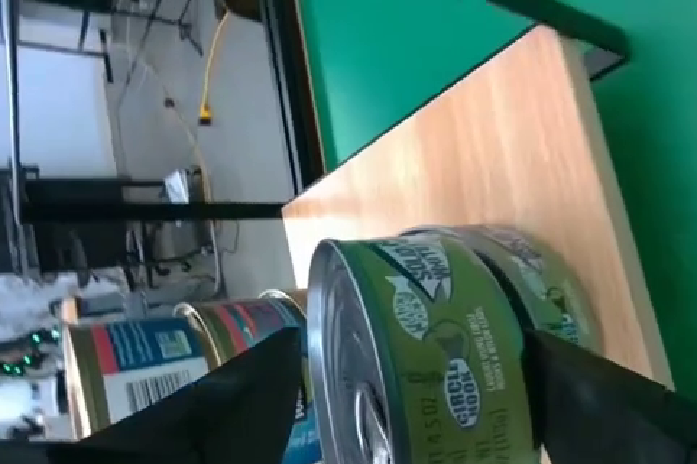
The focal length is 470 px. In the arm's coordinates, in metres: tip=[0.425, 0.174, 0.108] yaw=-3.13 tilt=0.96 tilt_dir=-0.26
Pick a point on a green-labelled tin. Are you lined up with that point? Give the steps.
Green-labelled tin: pixel (450, 391)
Spot straight below the gripper: (417, 346)
Offset right in the image ~ 0.014 m
Offset up in the image ~ -0.006 m
Image right, in the arm's axes = (cos(yaw), sin(yaw)) = (cos(-3.13), sin(-3.13)) = (-1.000, -0.012)
Image up, in the arm's axes = (-sin(yaw), cos(yaw)) = (0.012, -1.000)
Move = offset right * image right + offset up * image up = 0.014 * (-1.000, -0.012) + (-0.006) * (0.012, -1.000) = (-0.014, 0.006) m
Goal = tip + move = (0.425, 0.174) + (-0.014, 0.006) = (0.411, 0.180) m
Length of the move = sqrt((-0.014)**2 + 0.006**2) = 0.015 m
Lined up (within 0.02 m)? 0.015 < 0.02, so yes
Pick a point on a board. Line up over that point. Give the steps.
Board: pixel (515, 159)
Spot straight below the gripper: (417, 346)
Offset right in the image ~ -0.021 m, after correcting for the viewing angle (in raw pixels, the point is right of the landing spot)
Offset up in the image ~ 0.047 m
Image right, in the arm's axes = (cos(yaw), sin(yaw)) = (cos(-3.13), sin(-3.13)) = (-1.000, -0.012)
Image up, in the arm's axes = (-sin(yaw), cos(yaw)) = (0.012, -1.000)
Move = offset right * image right + offset up * image up = -0.021 * (-1.000, -0.012) + 0.047 * (0.012, -1.000) = (0.022, -0.047) m
Goal = tip + move = (0.425, 0.174) + (0.022, -0.047) = (0.447, 0.127) m
Length of the move = sqrt(0.022**2 + (-0.047)**2) = 0.052 m
Already lined up (within 0.02 m)? 0.052 >= 0.02, so no
